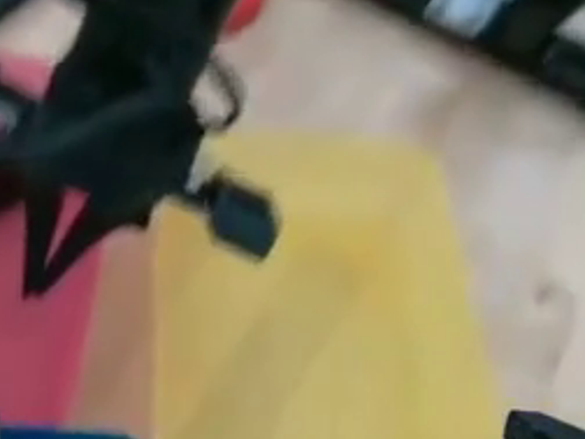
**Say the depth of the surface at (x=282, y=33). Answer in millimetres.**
around 674 millimetres

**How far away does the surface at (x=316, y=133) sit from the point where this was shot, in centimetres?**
around 60.6 centimetres

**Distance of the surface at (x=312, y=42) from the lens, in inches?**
around 26.6 inches

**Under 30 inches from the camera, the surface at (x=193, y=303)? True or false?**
true

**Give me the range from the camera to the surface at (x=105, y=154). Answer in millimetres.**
around 271 millimetres

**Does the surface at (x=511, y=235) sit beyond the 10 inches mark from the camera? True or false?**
true

